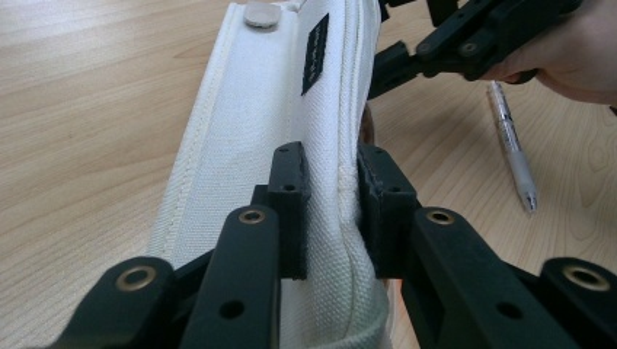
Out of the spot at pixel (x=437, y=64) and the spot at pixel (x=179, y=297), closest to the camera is the spot at pixel (x=179, y=297).
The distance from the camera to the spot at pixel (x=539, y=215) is 24 centimeters.
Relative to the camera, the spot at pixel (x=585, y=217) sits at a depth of 26 centimeters.
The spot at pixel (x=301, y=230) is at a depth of 8 centimeters.
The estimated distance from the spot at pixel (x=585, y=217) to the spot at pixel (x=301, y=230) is 29 centimeters.
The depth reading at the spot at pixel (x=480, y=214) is 22 centimeters.
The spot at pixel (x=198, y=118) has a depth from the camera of 19 centimeters.
